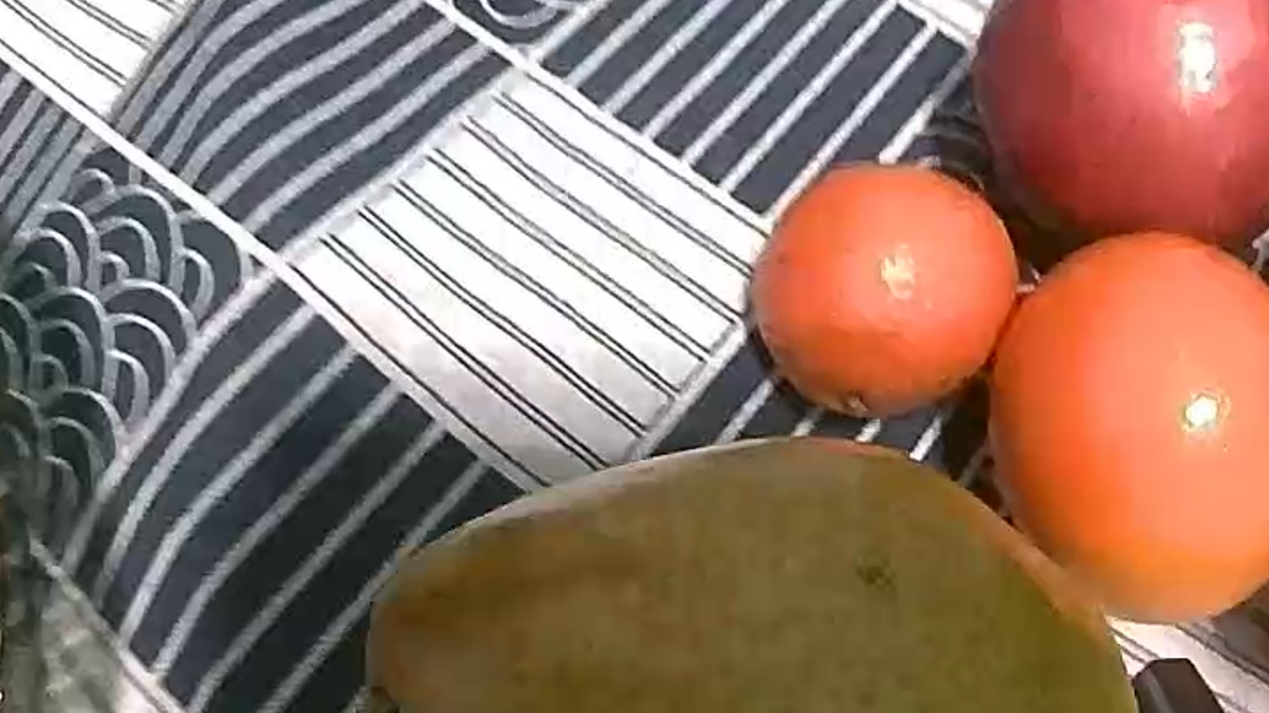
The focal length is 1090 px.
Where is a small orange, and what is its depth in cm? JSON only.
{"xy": [887, 276], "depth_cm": 17.9}
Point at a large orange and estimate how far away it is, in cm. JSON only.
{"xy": [1153, 411], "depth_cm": 15.9}
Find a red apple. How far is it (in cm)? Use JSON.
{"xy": [1144, 68], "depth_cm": 17.7}
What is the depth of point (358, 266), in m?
0.193
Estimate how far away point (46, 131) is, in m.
0.203
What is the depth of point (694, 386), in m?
0.206
